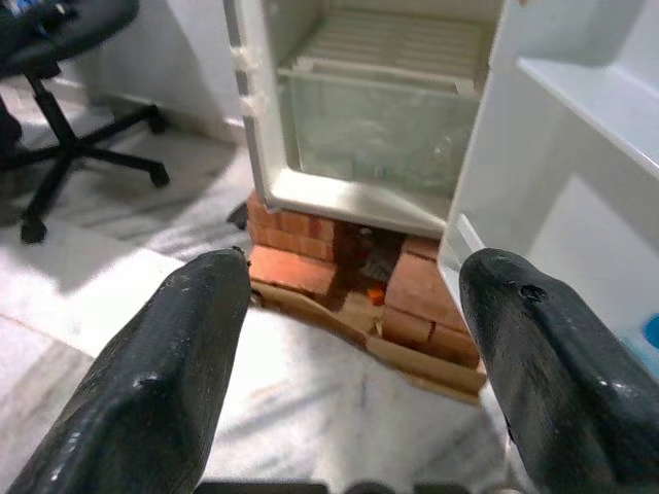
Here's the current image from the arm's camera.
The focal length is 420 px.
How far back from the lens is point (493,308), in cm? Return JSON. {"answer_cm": 8.3}
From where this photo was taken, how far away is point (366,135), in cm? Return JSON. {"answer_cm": 79.3}
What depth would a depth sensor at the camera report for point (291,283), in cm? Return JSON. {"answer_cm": 91.9}
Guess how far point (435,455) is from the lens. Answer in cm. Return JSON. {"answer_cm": 75.9}
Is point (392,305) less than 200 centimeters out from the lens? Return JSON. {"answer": true}
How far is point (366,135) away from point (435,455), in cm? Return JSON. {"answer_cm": 60.6}
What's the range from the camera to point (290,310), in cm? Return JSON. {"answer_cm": 93.3}
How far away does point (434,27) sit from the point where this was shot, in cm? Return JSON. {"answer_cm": 80.6}
